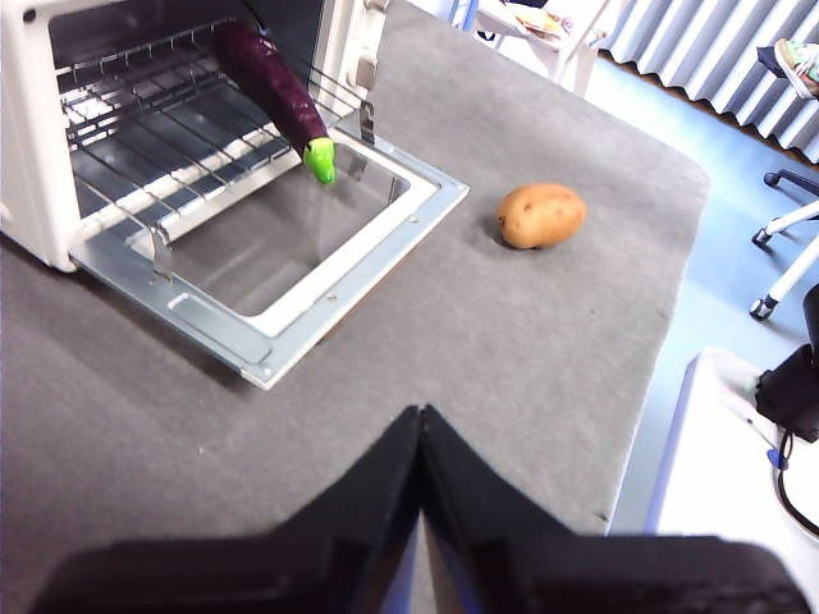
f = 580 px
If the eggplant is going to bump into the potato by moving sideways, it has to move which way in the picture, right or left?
right
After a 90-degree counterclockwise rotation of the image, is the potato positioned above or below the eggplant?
above
